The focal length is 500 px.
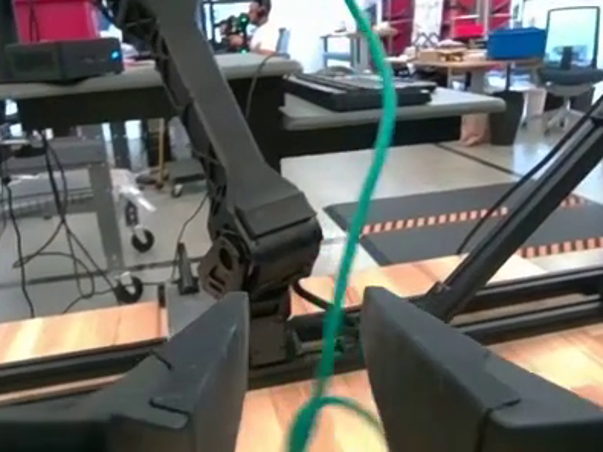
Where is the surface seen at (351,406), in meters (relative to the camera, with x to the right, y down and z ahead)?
(0.040, 0.145, 0.400)

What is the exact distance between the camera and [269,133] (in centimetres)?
73.7

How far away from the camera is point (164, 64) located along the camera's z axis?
0.389 m

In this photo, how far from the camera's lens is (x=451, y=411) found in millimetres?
68

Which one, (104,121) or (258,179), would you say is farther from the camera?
(104,121)

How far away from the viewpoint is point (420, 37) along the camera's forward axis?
495.6 centimetres

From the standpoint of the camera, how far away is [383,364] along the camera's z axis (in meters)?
0.092

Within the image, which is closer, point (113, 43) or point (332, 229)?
point (113, 43)

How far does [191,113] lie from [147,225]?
257.4cm

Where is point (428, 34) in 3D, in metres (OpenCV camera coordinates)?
(1.241, -1.891, 4.958)

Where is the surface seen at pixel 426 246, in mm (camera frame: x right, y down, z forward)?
(594, 98, 2420)

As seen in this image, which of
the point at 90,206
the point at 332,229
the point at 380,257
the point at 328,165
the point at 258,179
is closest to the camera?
the point at 258,179

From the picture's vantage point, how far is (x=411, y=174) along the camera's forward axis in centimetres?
356.5

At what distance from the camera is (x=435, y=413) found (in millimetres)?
73

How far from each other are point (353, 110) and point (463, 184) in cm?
270.9

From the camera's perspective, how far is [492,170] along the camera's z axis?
11.713ft

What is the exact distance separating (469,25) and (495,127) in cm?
124.7

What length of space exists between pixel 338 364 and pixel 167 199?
301.9 centimetres

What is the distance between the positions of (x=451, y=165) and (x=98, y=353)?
3.585m

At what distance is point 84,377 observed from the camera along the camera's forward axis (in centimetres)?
42.3

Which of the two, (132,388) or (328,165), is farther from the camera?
(328,165)

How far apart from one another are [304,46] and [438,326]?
471.5cm

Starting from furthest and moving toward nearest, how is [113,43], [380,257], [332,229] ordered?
1. [332,229]
2. [380,257]
3. [113,43]
